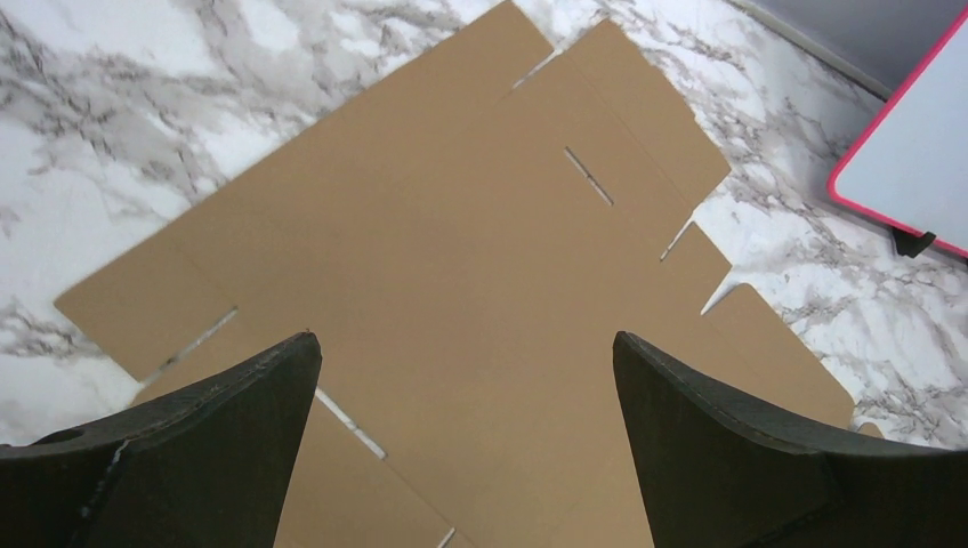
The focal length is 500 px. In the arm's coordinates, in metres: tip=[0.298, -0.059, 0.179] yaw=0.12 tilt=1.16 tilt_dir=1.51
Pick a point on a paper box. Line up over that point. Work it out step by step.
Paper box: pixel (457, 263)
Spot straight below the gripper: (364, 376)
Offset right in the picture ≈ 0.058 m
Offset up in the picture ≈ 0.078 m
Picture right, in the arm's axes = (cos(yaw), sin(yaw)) = (cos(0.12), sin(0.12)) = (0.993, 0.120)
Picture up, in the arm's axes = (-sin(yaw), cos(yaw)) = (-0.120, 0.993)
Move = offset right × picture right + offset up × picture up = 0.058 × (0.993, 0.120) + 0.078 × (-0.120, 0.993) = (0.048, 0.084) m
New position = tip + move = (0.298, -0.059) + (0.048, 0.084) = (0.346, 0.025) m
Length of the move = √(0.048² + 0.084²) = 0.097 m
Already lined up (within 0.02 m)? 0.097 ≥ 0.02, so no
